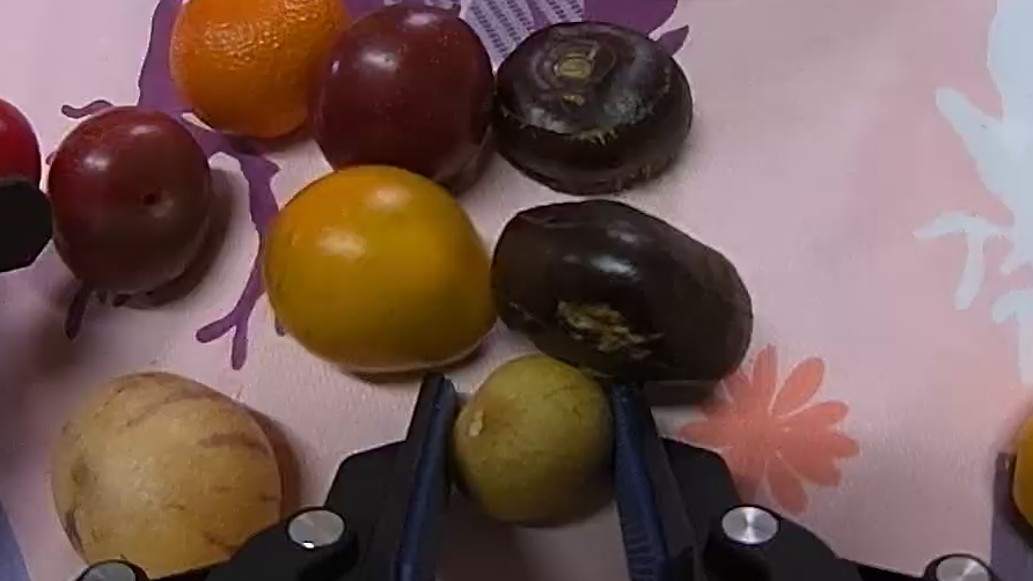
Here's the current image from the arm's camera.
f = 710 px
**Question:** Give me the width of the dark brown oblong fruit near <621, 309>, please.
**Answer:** 2.6 cm

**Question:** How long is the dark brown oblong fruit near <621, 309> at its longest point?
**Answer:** 4.5 cm

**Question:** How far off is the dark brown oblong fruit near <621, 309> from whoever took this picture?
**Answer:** 10.4 cm

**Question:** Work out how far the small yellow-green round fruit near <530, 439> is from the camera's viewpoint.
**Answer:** 10.4 cm

